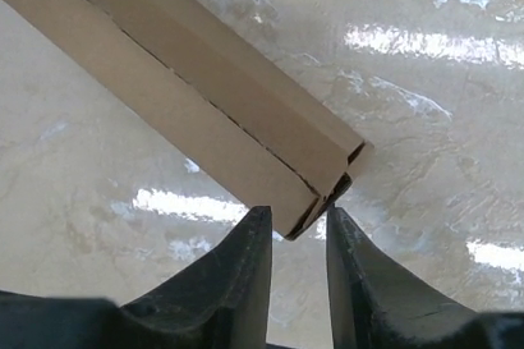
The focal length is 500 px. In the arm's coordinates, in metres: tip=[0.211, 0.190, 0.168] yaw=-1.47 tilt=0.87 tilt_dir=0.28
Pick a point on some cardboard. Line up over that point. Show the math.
Cardboard: pixel (202, 86)
Spot straight below the gripper: (305, 212)
Error right in the picture ≈ -0.033 m
Error up in the picture ≈ 0.041 m
Picture right, in the arm's axes = (cos(yaw), sin(yaw)) = (cos(-1.47), sin(-1.47)) = (0.101, -0.995)
Picture up, in the arm's axes = (-sin(yaw), cos(yaw)) = (0.995, 0.101)
Move = error right * picture right + error up * picture up = -0.033 * (0.101, -0.995) + 0.041 * (0.995, 0.101) = (0.037, 0.037) m
New position = tip + move = (0.211, 0.190) + (0.037, 0.037) = (0.248, 0.227) m
Length of the move = sqrt(0.037^2 + 0.037^2) = 0.052 m
Lined up before the move (within 0.02 m)? 0.052 >= 0.02, so no
